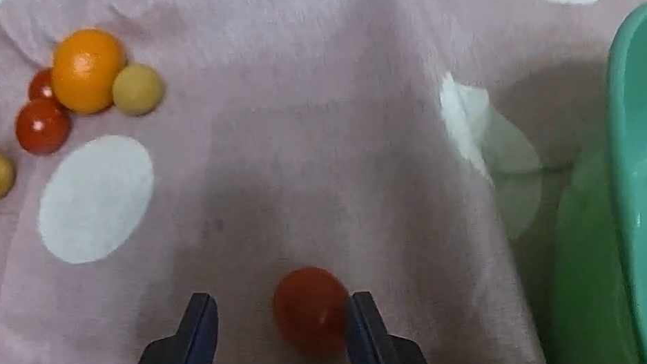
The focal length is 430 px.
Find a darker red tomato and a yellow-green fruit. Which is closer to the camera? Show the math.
Darker red tomato: pixel (308, 299), depth ≈ 12.8 cm
Yellow-green fruit: pixel (139, 87), depth ≈ 19.9 cm
Compare the depths: 12.8 < 19.9
Closer: darker red tomato
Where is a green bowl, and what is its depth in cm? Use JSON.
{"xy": [627, 289], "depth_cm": 5.8}
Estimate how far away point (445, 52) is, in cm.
16.3
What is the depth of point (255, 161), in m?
0.181
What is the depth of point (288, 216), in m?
0.164
